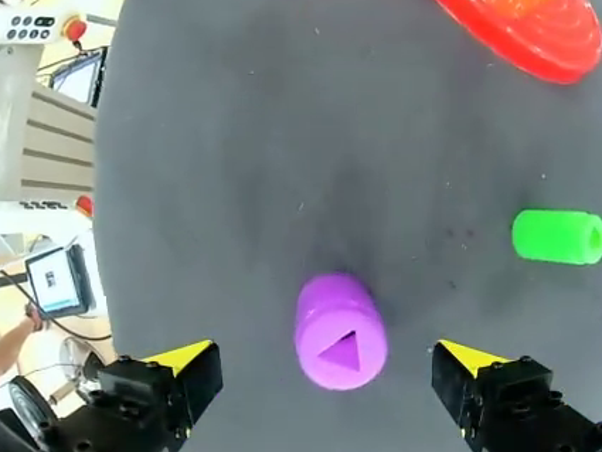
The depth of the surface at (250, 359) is 5.9 inches.
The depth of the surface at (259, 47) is 5.7 inches.
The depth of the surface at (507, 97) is 5.4 inches.
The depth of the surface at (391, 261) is 5.7 inches.
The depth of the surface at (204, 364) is 3.6 inches.
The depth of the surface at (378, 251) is 5.7 inches.
